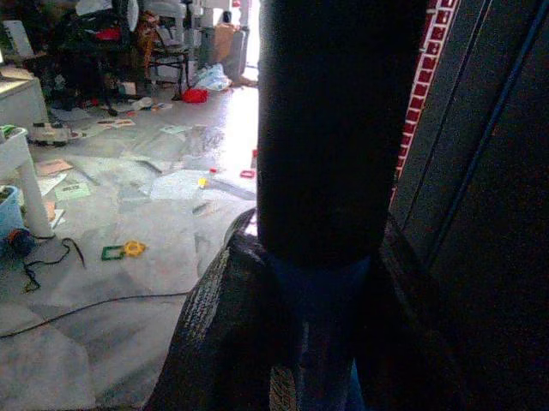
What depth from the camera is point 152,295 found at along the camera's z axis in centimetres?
109.5

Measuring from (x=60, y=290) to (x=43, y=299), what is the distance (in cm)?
4.8

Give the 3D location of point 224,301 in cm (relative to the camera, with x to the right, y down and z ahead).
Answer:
(-0.9, 1.8, 6.2)

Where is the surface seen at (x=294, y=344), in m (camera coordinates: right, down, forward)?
(0.004, 0.030, 0.074)

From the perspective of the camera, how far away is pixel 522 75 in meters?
0.496

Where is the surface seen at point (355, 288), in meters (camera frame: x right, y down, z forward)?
(0.016, 0.017, 0.067)

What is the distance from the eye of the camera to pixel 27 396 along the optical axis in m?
0.812

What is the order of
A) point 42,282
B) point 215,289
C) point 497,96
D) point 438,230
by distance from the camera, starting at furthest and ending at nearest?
point 42,282 > point 438,230 > point 497,96 > point 215,289

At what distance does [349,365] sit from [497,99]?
0.576 meters

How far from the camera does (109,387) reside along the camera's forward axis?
2.775 feet

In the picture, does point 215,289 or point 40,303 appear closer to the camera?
point 215,289

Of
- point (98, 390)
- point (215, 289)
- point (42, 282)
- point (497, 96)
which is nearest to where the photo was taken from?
point (215, 289)

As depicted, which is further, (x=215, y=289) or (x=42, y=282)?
(x=42, y=282)

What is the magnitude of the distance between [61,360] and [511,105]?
1.113 meters

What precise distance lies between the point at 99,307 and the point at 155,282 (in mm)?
179

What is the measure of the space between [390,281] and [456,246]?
66.7 centimetres

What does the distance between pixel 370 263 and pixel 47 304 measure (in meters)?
1.211

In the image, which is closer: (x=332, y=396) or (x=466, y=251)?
(x=332, y=396)

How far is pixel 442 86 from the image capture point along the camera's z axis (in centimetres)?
51.8

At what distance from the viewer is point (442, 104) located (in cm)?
53.0

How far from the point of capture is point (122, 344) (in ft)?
3.088

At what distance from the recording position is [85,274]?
1.142 meters

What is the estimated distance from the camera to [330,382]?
3.13 inches
